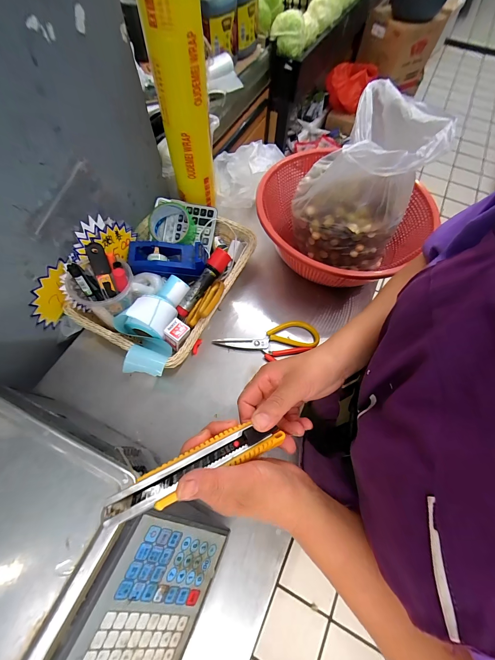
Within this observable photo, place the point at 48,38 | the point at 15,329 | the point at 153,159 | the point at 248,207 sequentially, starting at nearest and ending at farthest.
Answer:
1. the point at 48,38
2. the point at 15,329
3. the point at 153,159
4. the point at 248,207

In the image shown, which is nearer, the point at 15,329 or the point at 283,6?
the point at 15,329

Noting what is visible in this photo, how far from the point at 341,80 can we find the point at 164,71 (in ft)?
5.769

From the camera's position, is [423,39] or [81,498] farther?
[423,39]

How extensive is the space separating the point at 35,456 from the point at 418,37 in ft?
8.138

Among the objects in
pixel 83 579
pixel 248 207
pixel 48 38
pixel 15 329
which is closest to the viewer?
pixel 83 579

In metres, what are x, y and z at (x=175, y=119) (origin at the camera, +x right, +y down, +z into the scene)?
(-0.131, -0.382, 0.496)

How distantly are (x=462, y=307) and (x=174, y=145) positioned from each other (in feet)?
1.963

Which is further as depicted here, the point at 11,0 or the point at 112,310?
the point at 112,310

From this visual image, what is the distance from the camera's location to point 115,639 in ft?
0.897

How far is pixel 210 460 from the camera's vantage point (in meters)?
0.228

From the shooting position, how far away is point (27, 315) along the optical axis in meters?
0.442

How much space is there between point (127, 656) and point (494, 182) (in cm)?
290.3

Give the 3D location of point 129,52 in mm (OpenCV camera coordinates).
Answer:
(-175, -411, 403)

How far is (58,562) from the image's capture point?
25.1cm

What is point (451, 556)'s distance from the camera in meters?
0.136

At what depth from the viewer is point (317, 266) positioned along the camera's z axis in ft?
1.540

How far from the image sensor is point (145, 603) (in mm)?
295

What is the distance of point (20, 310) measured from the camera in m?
0.431

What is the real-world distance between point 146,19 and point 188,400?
558mm

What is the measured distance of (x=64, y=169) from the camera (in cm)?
39.5

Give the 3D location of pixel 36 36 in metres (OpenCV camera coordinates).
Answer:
(-0.232, -0.322, 0.299)

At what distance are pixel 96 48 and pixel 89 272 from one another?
11.58 inches
